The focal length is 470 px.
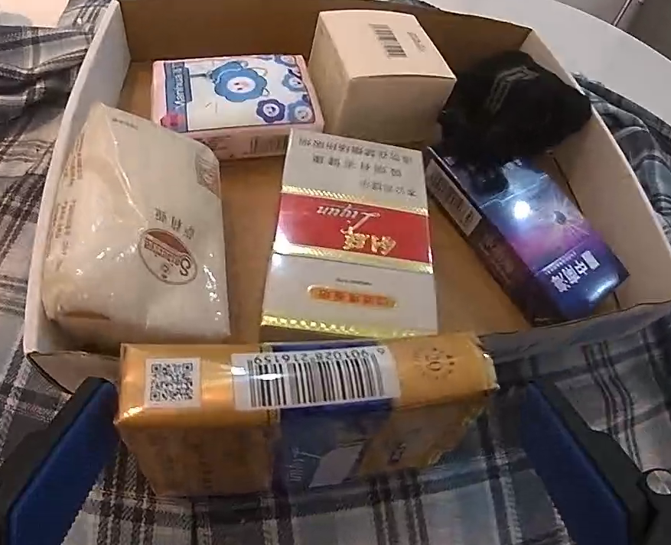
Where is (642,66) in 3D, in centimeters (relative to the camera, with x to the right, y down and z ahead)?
(32.5, -21.0, 38.1)

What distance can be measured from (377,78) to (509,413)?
139 mm

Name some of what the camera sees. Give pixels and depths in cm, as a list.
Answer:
- yellow foil-wrapped pack (305, 422): 9.4 cm
- glossy purple carton (542, 231): 18.0 cm
- cardboard box (646, 219): 17.7 cm
- limp white pouch (133, 227): 12.0 cm

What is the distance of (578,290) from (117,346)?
6.39 inches

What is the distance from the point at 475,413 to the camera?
0.11m

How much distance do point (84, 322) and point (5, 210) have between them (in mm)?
100

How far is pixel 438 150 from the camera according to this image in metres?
0.19

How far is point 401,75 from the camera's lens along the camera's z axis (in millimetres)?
178

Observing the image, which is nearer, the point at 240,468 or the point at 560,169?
the point at 240,468

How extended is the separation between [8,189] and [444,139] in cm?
19.4

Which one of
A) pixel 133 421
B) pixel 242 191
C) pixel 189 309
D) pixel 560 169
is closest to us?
pixel 133 421

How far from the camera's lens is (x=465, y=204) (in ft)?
0.61

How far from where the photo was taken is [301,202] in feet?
0.53

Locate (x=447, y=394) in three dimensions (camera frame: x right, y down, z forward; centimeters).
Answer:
(2.5, 2.7, 10.1)

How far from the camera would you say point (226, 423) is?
0.09 meters

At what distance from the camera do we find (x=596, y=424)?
0.532 ft

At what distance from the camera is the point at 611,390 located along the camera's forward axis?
0.17 meters

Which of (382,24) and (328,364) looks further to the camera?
(382,24)
